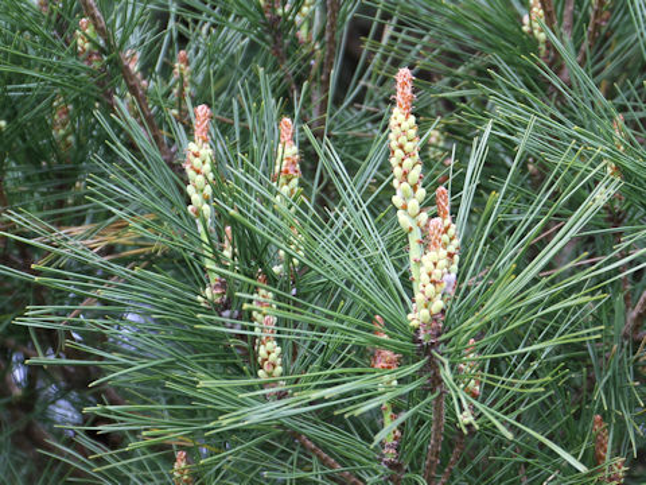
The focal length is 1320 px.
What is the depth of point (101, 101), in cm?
64.2
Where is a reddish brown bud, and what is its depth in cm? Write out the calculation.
Pixel: (404, 90)
Opposite edges: (404, 68), (405, 115)
Size in pixels = √((405 - 404)² + (115 - 68)²) = 47 px
True size ≈ 1.6 cm
Distance from the camera = focal length · true size / size in pixels = 1320 · 1.6 / 47 = 44.9 cm
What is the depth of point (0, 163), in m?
0.673
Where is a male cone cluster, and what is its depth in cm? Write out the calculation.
Pixel: (416, 220)
Opposite edges: (400, 69), (438, 336)
Size in pixels = √((438 - 400)² + (336 - 69)²) = 270 px
True size ≈ 9.2 cm
Distance from the camera = focal length · true size / size in pixels = 1320 · 9.2 / 270 = 45.0 cm
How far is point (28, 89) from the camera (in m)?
0.644
